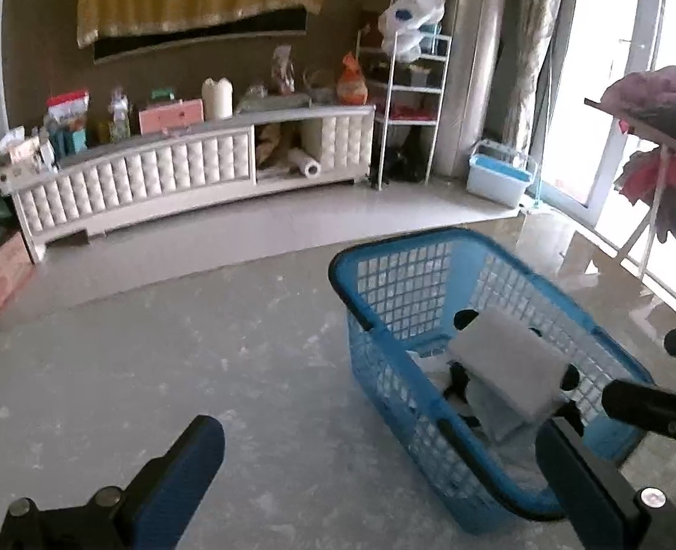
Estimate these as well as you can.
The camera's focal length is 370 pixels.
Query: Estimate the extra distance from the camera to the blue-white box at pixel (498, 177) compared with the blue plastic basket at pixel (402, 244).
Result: 4.7 ft.
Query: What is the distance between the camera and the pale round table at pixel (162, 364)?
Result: 1.3 ft.
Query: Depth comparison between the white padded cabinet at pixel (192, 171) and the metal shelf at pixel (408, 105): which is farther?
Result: The metal shelf.
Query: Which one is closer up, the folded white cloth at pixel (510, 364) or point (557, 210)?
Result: The folded white cloth at pixel (510, 364).
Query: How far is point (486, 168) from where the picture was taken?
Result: 5.9 ft.
